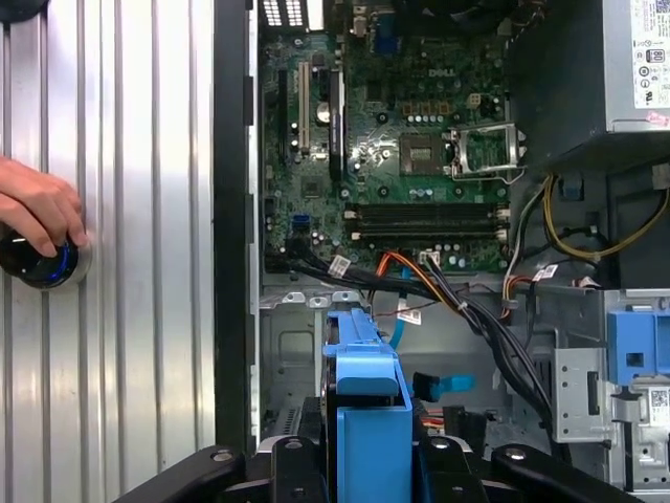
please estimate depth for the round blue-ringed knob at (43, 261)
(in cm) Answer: 38.5 cm
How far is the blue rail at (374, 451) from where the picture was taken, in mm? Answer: 116 mm
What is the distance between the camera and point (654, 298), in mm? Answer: 265 mm
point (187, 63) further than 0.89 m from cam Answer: No
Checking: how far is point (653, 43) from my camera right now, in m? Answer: 0.275 m
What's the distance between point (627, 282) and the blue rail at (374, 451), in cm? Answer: 38.5 cm
